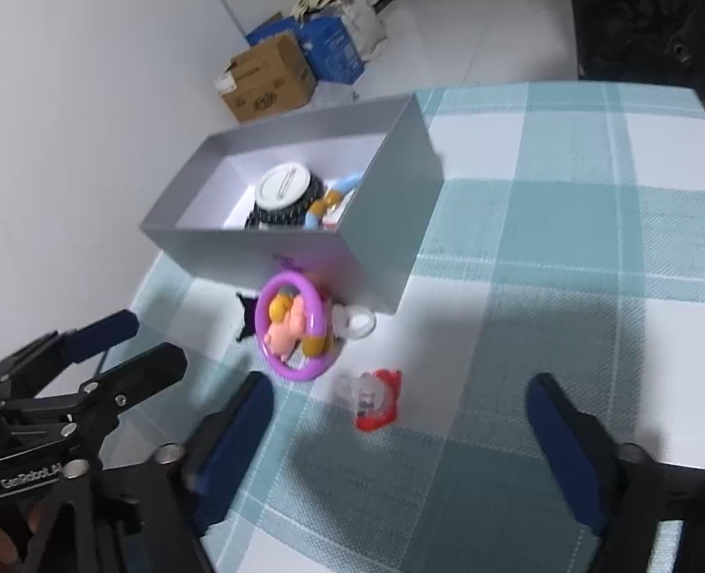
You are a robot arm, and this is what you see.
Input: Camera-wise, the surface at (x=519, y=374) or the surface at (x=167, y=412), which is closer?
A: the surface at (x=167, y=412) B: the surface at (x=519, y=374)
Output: B
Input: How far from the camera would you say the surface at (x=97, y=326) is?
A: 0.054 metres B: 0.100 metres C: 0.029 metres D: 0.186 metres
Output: D
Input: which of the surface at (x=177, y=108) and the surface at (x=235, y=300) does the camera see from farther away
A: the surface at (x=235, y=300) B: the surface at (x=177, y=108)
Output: B
